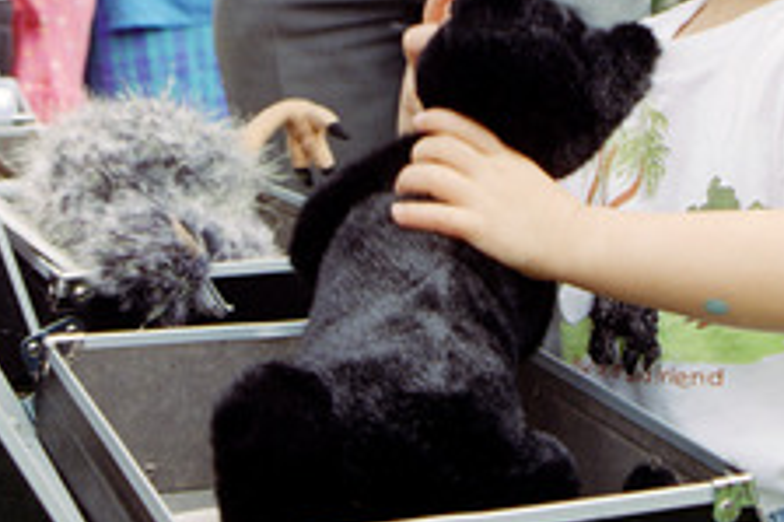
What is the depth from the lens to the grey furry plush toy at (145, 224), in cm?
169.1
